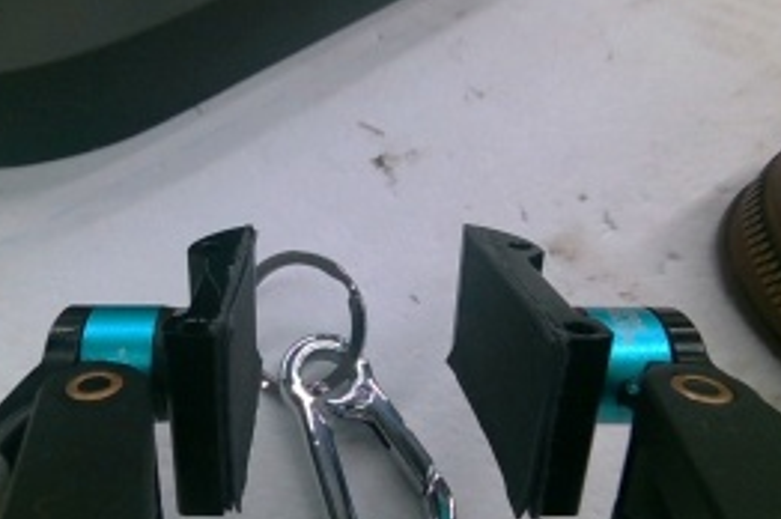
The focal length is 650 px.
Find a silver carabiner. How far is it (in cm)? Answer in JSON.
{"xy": [356, 401], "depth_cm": 12.8}
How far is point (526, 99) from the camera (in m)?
0.188
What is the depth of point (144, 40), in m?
0.166
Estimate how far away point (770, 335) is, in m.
0.140
